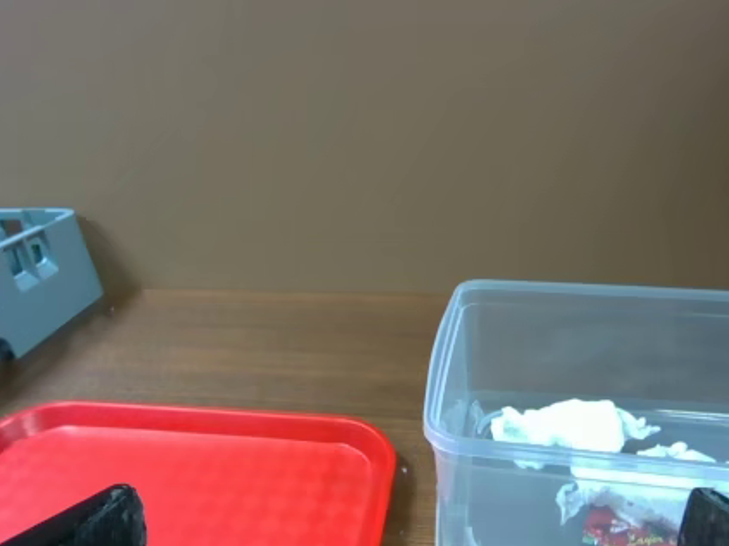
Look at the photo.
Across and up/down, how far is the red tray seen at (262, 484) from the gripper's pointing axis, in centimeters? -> Go 10cm to the left and 18cm down.
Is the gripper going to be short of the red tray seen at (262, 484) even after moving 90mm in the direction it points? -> Yes.
